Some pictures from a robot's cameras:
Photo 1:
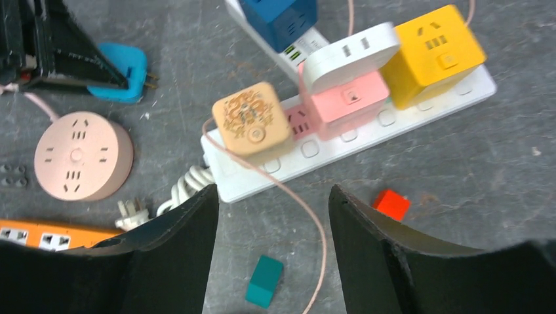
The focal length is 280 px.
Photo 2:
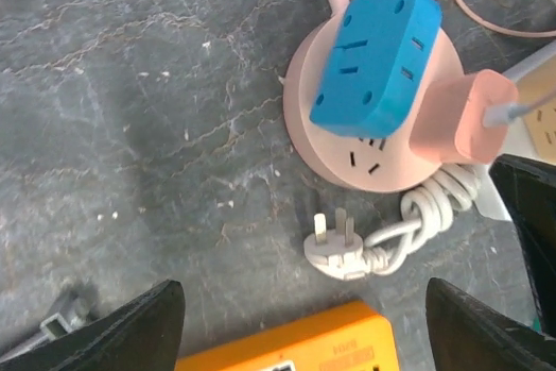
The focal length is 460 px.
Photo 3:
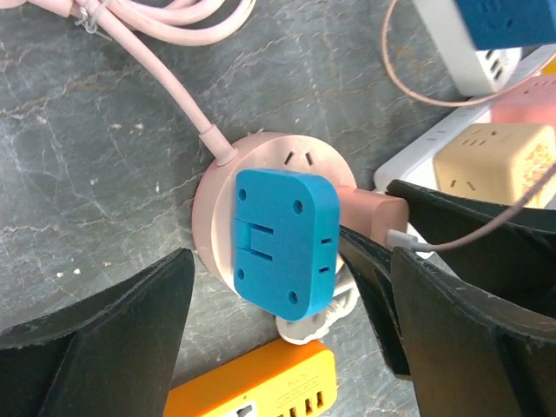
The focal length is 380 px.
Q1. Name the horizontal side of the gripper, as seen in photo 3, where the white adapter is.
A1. right

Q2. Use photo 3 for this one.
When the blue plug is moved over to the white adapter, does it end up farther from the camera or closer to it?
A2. farther

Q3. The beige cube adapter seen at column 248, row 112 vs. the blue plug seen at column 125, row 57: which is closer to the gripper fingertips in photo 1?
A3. the beige cube adapter

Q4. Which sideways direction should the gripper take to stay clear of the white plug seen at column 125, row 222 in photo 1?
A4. right

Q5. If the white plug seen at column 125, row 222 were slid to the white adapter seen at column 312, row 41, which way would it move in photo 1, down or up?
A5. up

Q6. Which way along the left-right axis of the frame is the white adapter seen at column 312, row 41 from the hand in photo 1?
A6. right

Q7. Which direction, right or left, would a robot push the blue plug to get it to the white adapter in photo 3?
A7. right

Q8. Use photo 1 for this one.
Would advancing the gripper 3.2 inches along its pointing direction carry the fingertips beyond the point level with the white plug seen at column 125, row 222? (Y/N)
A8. Y

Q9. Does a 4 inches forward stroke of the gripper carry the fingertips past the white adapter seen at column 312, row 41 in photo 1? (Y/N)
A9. N

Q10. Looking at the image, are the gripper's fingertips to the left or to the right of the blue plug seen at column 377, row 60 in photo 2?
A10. left

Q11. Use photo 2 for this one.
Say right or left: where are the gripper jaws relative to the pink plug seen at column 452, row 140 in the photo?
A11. left

